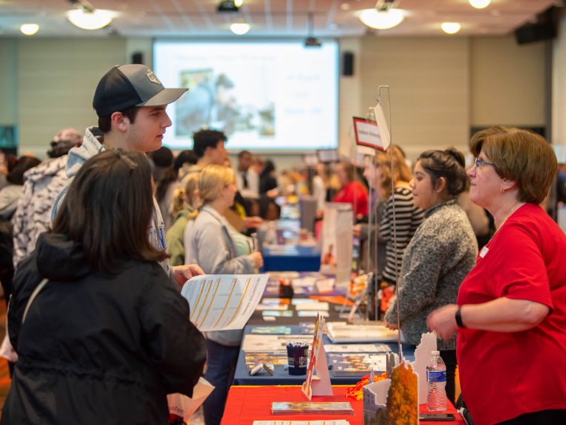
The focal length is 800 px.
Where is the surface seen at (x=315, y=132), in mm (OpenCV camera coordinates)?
(661, -1611, 16025)

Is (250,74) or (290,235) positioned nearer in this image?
(290,235)

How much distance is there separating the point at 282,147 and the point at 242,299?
1399 centimetres

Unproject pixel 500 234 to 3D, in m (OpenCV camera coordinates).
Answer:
(0.54, 0.05, 1.96)

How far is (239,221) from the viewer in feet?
15.8

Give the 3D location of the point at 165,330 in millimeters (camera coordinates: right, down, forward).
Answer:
(-235, 237, 1595)

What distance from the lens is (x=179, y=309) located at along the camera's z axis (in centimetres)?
163

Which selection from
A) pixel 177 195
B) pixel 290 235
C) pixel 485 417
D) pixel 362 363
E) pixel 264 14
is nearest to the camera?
pixel 485 417

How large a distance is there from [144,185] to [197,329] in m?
0.32

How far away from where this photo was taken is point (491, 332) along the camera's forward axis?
198 centimetres

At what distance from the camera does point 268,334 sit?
3.54 m

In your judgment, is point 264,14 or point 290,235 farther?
point 264,14

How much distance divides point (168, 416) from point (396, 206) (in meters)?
2.89

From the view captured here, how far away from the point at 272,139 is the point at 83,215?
14539mm

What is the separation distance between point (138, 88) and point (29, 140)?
15311mm

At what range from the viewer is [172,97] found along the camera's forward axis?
217cm

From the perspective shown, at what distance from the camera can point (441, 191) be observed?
10.4 ft

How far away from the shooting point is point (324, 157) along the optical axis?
989cm

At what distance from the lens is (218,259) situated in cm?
373

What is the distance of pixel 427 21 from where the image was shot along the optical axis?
1404 cm

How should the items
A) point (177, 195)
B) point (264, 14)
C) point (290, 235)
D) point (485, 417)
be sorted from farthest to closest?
point (264, 14) → point (290, 235) → point (177, 195) → point (485, 417)

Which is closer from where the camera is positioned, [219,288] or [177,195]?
[219,288]

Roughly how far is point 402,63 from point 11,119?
8.19 m
